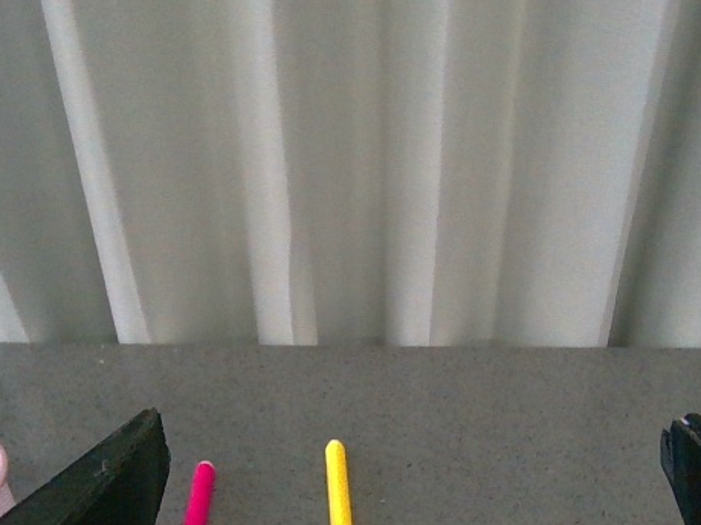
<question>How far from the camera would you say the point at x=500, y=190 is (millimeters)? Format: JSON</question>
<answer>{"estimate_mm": 586}</answer>
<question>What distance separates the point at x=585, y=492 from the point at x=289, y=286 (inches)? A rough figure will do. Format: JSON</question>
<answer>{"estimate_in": 13}</answer>
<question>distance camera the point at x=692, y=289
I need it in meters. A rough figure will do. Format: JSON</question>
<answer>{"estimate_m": 0.60}</answer>
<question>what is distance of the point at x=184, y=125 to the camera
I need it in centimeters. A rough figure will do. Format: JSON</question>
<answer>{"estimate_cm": 58}</answer>
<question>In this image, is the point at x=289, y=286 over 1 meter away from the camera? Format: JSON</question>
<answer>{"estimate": false}</answer>
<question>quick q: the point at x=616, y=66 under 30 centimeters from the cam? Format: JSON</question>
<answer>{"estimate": false}</answer>
